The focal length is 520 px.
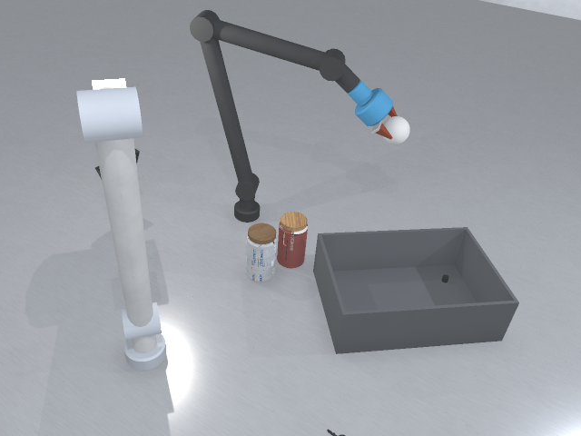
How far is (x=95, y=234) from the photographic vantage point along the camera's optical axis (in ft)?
4.473

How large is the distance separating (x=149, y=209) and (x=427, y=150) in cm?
99.5

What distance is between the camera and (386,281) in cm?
128.9

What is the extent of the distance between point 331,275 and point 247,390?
29.3 centimetres

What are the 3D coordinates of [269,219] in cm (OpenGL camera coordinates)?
(-6.0, -0.4, -146.8)

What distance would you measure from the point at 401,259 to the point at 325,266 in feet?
0.827

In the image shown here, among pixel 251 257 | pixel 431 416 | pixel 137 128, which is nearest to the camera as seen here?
pixel 137 128

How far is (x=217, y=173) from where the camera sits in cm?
164.8

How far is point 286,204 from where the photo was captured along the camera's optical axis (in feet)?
5.024

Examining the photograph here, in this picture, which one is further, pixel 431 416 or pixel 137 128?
pixel 431 416

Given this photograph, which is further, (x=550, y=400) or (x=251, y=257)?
(x=251, y=257)

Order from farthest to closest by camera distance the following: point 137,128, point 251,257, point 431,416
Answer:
point 251,257 > point 431,416 > point 137,128

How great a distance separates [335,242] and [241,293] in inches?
10.08

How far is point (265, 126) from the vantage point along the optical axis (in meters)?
1.929

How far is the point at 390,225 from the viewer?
1482 mm

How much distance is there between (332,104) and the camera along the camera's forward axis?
2.133 metres

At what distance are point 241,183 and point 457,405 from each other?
2.422 ft

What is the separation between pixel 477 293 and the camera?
1.242 meters

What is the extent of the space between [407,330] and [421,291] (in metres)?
0.204

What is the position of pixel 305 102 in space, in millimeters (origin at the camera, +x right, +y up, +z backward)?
(62, 474, -2130)

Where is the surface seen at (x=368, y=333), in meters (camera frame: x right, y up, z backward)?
(0.161, -0.239, -1.076)

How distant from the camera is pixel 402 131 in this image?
4.023 ft
